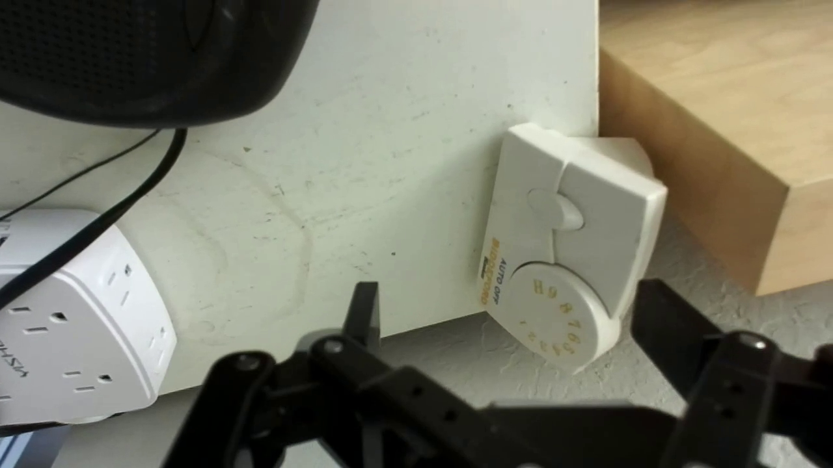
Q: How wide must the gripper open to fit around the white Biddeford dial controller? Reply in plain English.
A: Looks like 7.7 cm.
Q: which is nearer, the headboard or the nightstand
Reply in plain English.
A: Pretty sure it's the headboard.
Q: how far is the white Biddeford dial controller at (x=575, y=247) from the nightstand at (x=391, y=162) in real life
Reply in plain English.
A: Approximately 9.0 cm.
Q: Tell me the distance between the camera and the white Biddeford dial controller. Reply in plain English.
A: Close to 20.2 cm.
